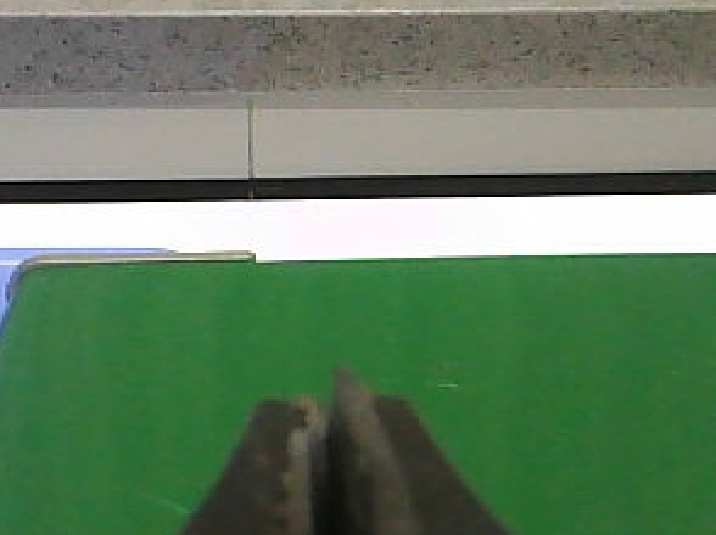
### Quick one: the point at 510,380 or the point at 495,49, which is farther out from the camera? Answer in a sentence.
The point at 495,49 is further away.

### So how far away from us is the point at 563,13 in this picture, in cm? Tell me briefly.
Somewhere near 53.8cm.

### What's the distance to the point at 361,142 from the camera position, in cm? Tell me briefly.
Somewhere near 58.2cm.

### Compute the depth of the point at 668,103 in camera coordinates. Give it in cm. Tell me briefly.
About 57.3cm from the camera.

### What's the depth to the point at 161,42, in cm? Tell me briefly.
Depth: 54.0cm.

### Say whether the point at 695,271 is located less than 63cm from the camera that shot this. Answer yes or no.
Yes

### What is the distance between the point at 668,103 and the point at 510,380, measured point to point, in cm? Answer in a sentence.
It comes to 28.5cm.

